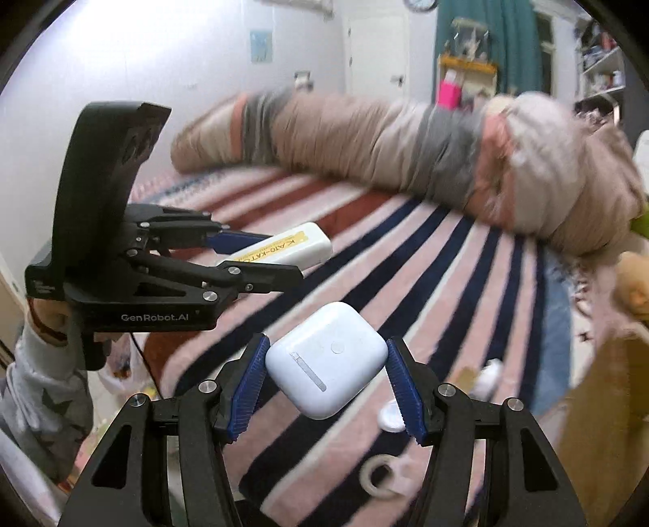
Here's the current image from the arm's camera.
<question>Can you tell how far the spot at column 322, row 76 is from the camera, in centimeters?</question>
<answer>236.5 centimeters.</answer>
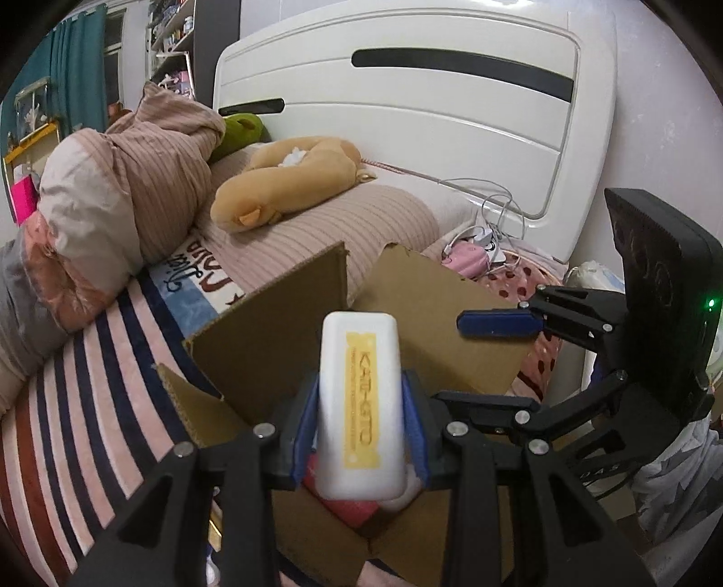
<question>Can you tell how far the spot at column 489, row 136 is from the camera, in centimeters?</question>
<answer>44.0 centimeters.</answer>
